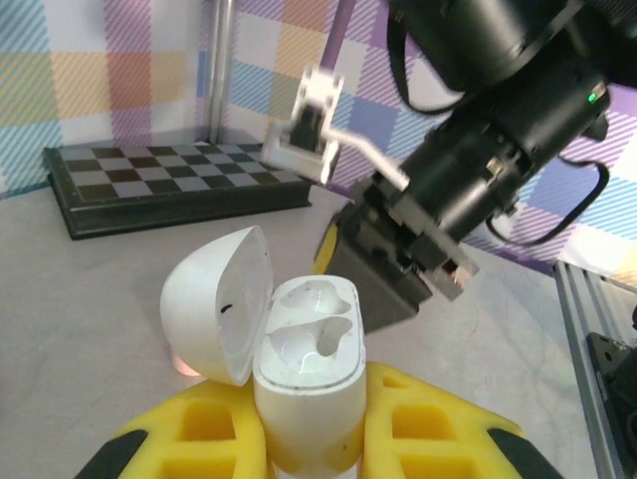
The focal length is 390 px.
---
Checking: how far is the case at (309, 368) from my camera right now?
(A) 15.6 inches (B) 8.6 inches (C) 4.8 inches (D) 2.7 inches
(D)
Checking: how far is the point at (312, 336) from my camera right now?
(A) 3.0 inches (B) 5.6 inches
(A)
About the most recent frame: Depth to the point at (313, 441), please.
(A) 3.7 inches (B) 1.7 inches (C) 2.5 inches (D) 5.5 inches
(C)
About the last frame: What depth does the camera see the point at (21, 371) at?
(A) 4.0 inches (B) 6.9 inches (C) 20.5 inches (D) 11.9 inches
(D)
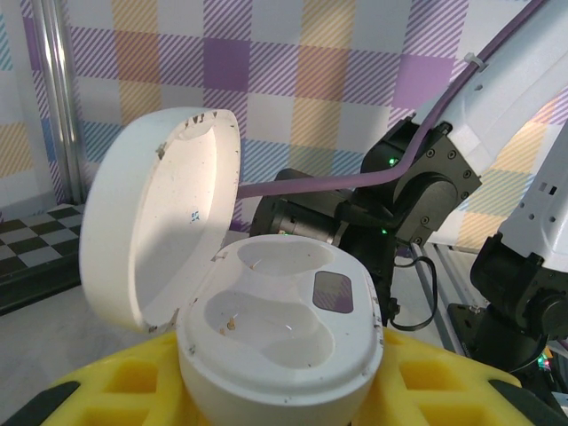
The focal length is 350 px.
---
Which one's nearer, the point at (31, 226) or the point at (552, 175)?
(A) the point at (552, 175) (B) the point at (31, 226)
(A)
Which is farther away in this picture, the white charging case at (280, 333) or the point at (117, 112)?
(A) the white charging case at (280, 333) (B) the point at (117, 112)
(B)
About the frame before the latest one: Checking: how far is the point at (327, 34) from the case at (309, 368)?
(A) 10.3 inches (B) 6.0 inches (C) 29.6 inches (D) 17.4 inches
(C)
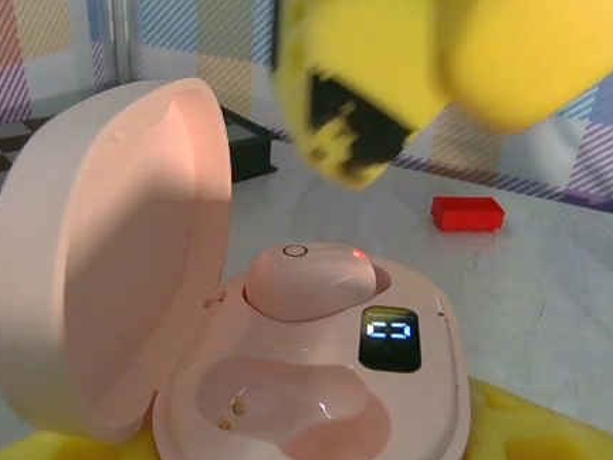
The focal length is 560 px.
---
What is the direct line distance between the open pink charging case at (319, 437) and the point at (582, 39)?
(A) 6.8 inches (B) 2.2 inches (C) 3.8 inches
(B)
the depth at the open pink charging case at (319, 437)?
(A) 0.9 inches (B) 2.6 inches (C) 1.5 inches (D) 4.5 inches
(B)
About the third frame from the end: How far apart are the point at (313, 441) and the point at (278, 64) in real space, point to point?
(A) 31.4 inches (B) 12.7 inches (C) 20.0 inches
(A)
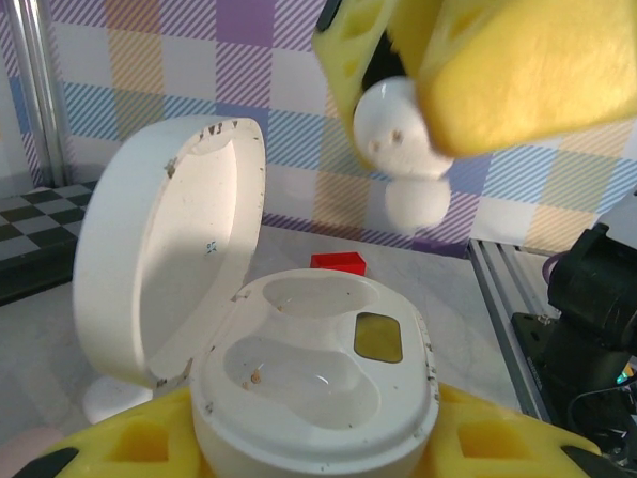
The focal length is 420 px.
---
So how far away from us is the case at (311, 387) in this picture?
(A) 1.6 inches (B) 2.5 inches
(B)
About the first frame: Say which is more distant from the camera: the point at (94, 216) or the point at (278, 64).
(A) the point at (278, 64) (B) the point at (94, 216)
(A)
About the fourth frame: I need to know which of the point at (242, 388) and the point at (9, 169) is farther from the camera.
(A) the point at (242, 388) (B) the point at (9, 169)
(B)
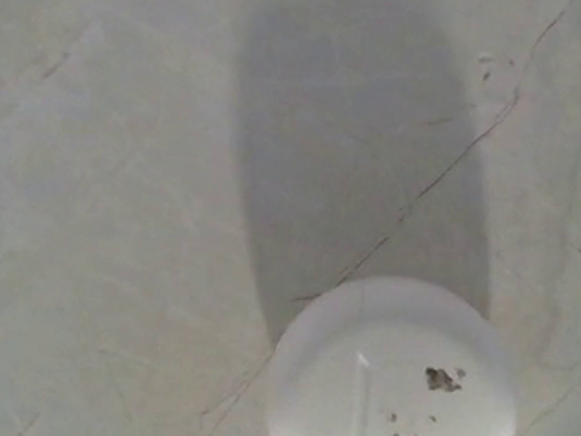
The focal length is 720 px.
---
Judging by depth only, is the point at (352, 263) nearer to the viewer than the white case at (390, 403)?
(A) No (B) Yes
(A)
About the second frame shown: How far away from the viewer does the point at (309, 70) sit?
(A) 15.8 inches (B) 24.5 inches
(B)
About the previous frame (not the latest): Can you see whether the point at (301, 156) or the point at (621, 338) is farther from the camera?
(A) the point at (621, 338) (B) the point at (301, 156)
(B)
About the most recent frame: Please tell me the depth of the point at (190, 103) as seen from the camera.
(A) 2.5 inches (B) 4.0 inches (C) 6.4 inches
(C)
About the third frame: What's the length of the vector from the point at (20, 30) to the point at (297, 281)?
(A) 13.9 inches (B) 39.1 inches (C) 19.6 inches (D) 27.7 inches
(D)
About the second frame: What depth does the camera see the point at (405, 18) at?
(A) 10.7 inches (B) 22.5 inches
(B)
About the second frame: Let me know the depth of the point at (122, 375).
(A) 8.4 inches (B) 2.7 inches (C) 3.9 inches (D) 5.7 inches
(B)
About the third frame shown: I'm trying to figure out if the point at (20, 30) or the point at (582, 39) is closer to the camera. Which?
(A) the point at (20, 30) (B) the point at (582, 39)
(B)
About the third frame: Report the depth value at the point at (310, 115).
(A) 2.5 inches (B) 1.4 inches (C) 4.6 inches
(C)
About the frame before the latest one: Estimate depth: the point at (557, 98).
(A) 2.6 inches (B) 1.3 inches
(A)
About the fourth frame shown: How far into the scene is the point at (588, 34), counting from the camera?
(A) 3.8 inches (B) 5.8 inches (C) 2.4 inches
(C)
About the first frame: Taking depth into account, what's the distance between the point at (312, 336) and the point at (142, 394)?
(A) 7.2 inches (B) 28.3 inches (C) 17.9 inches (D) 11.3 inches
(D)
